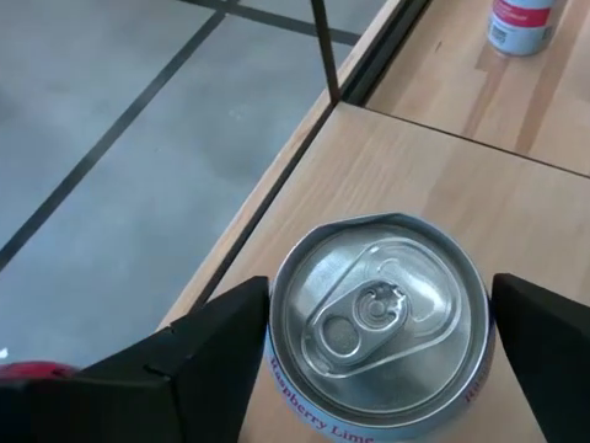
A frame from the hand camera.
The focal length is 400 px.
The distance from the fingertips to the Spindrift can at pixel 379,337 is 15 mm.
